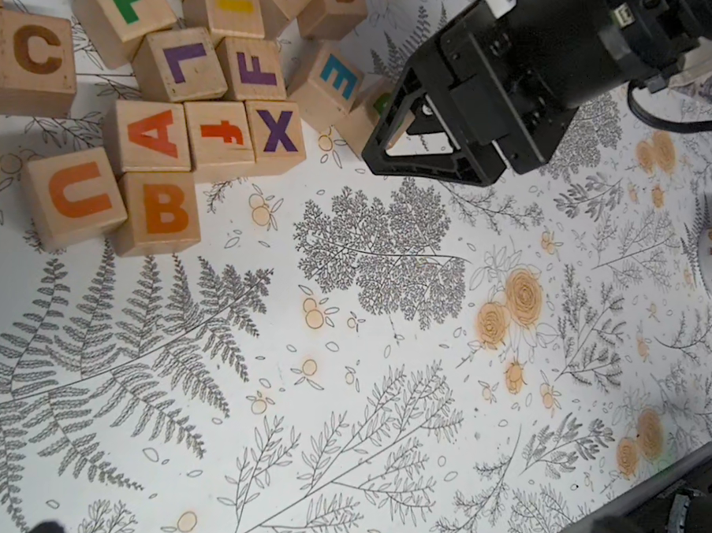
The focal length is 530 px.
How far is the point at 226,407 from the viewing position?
0.843 ft

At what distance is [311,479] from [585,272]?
0.941 feet

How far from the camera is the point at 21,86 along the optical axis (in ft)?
0.630

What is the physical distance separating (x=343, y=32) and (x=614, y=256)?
1.011 ft

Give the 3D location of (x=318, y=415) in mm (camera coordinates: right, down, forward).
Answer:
(-21, 74, 287)

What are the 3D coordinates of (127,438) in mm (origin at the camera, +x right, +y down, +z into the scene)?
(-100, 70, 229)

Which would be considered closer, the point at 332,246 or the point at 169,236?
the point at 169,236

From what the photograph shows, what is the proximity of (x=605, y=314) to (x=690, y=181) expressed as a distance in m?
0.232

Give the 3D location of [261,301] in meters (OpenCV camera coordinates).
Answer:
(-0.050, 0.017, 0.274)

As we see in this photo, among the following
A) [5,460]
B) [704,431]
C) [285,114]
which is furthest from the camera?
[704,431]

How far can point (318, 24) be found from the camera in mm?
297

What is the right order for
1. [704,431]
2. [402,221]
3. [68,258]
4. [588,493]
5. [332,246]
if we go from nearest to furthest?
[68,258] < [332,246] < [402,221] < [588,493] < [704,431]

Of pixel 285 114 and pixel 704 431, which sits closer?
pixel 285 114

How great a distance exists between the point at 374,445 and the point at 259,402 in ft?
0.250

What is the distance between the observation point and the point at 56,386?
0.705 ft

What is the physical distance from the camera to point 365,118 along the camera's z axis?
0.296 m

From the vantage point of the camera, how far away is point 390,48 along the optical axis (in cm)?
35.1

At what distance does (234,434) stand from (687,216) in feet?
1.717

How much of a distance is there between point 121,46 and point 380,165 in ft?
0.458

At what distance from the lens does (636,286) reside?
1.617 feet

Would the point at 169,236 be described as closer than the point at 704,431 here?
Yes

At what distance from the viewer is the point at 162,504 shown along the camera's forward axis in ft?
0.770

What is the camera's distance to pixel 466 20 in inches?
8.56
